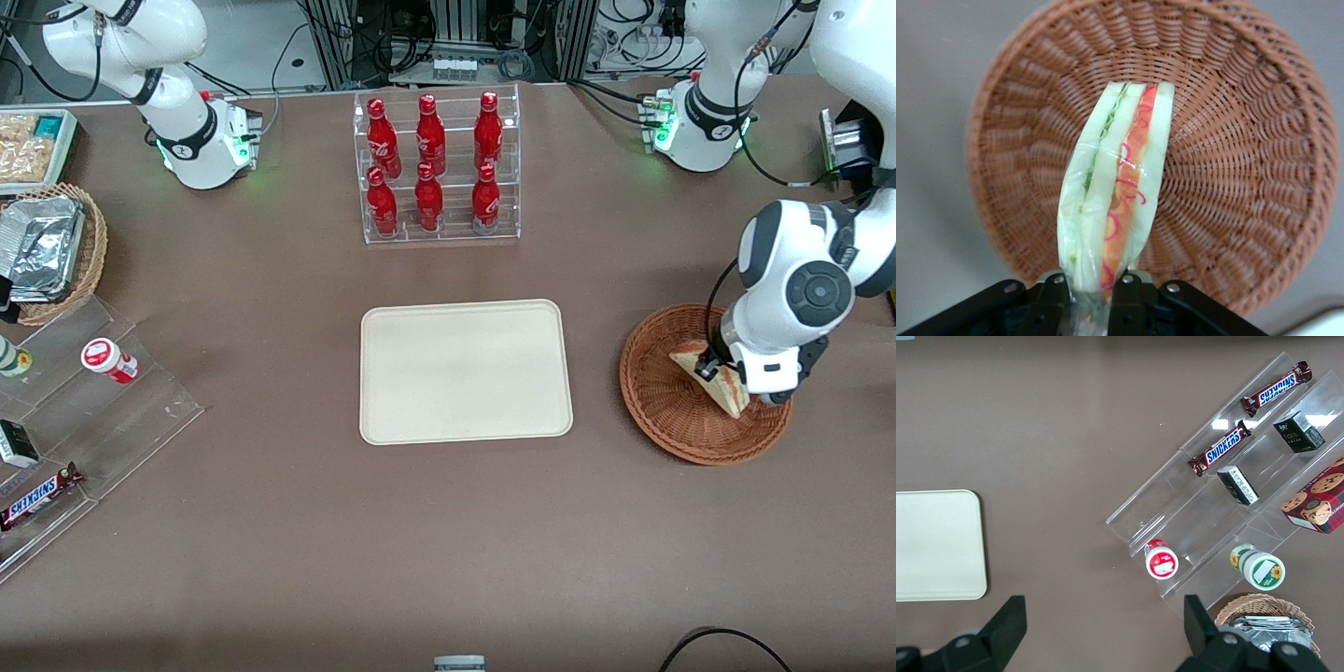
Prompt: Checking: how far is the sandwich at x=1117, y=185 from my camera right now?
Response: I'd estimate 13.7 centimeters.

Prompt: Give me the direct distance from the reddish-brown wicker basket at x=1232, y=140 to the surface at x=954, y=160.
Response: Straight line: 29.2 centimeters.

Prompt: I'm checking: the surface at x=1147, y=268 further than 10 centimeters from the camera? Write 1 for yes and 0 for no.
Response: 1

